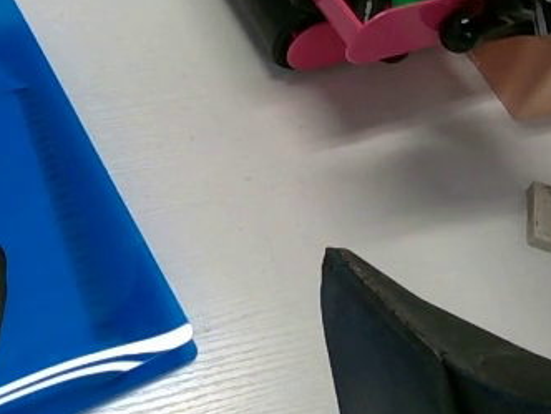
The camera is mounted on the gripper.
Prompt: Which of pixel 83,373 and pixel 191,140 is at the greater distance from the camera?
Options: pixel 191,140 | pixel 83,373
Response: pixel 191,140

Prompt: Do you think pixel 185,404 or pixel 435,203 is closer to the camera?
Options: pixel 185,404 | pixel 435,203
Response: pixel 185,404

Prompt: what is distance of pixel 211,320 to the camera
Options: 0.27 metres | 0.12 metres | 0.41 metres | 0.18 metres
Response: 0.41 metres

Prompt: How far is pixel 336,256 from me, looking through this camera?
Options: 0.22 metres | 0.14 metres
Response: 0.14 metres

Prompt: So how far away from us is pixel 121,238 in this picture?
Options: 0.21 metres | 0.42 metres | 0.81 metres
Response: 0.42 metres

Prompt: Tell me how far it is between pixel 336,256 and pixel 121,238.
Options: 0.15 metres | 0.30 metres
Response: 0.30 metres

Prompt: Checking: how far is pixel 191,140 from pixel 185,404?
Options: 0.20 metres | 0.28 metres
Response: 0.20 metres

